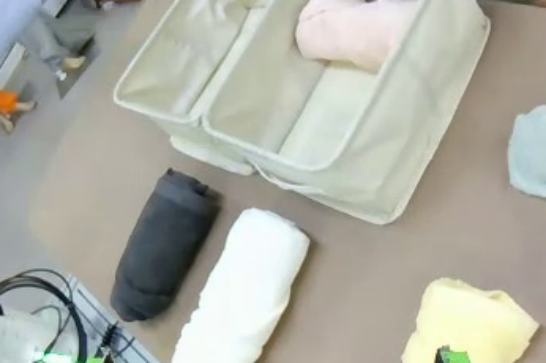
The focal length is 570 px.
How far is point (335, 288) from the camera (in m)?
0.624
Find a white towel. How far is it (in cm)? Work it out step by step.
Pixel: (243, 299)
Edge pixels: (203, 291), (275, 326)
Size in the image = √((275 − 203)² + (326 − 291)²) = 80 px
Physical size ≈ 9.1 cm
Distance from the camera = focal length × physical size / size in the image = 570 × 9.1 / 80 = 64.8 cm
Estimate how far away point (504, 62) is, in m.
0.605
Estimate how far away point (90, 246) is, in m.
0.929
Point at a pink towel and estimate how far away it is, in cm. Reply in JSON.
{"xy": [341, 27], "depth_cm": 62.0}
